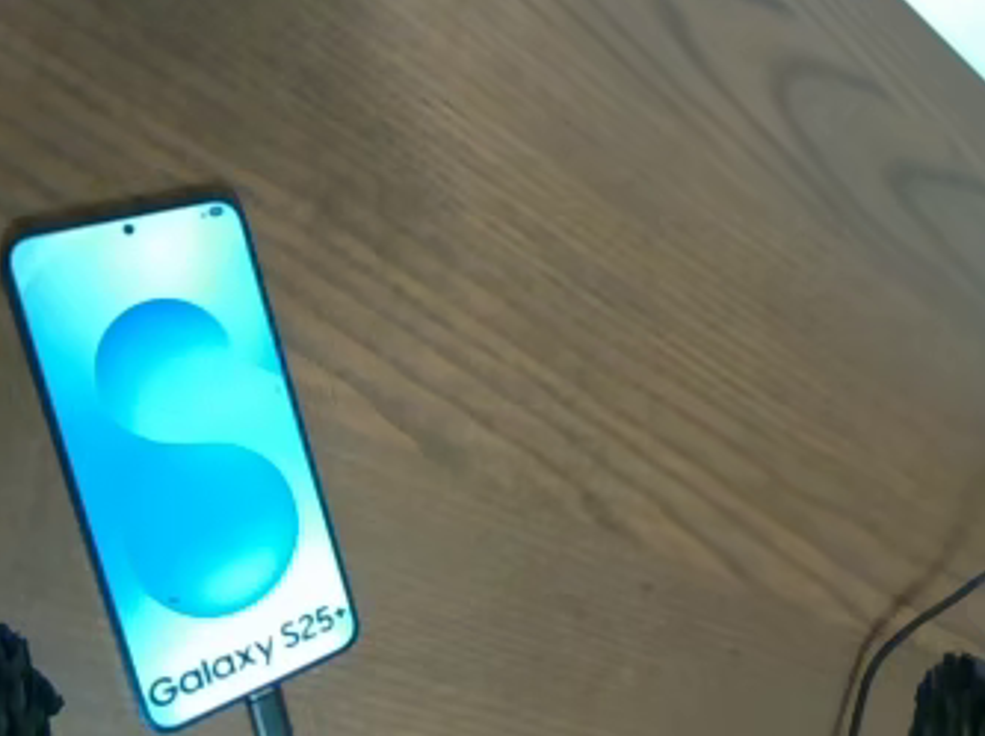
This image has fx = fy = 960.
Depth reading at the phone at (131,279)?
[A] 610 mm [B] 295 mm
[B] 295 mm
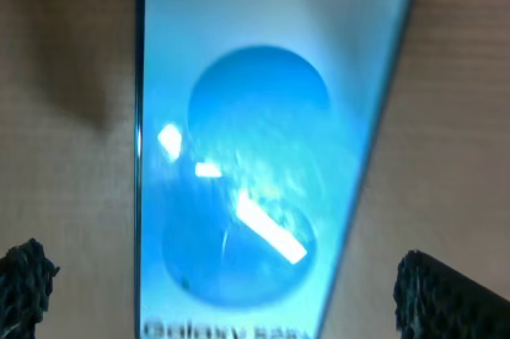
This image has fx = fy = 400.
Depth reading at the phone at (273,15)?
[A] 31 mm [B] 73 mm [C] 48 mm [D] 112 mm
[D] 112 mm
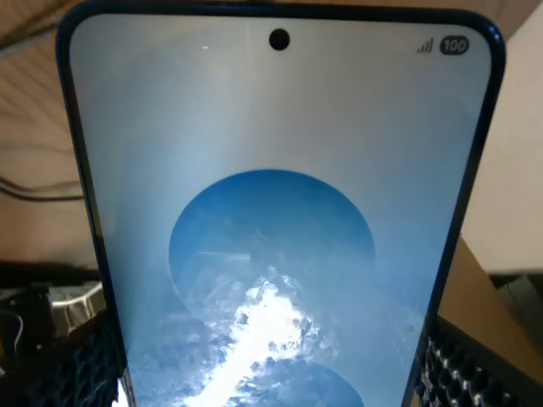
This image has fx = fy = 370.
Depth reading at the phone at (279,123)?
[A] 105 mm [B] 44 mm [C] 68 mm [D] 29 mm
[C] 68 mm
